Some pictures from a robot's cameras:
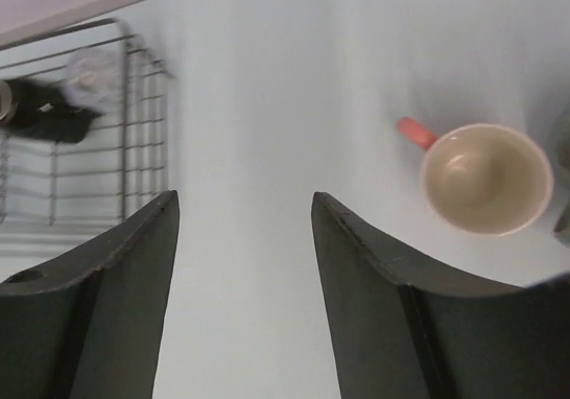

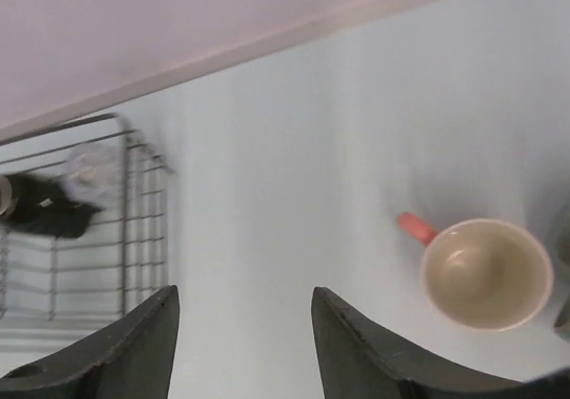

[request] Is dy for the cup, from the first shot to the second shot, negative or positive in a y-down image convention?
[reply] positive
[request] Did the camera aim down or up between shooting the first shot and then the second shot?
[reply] up
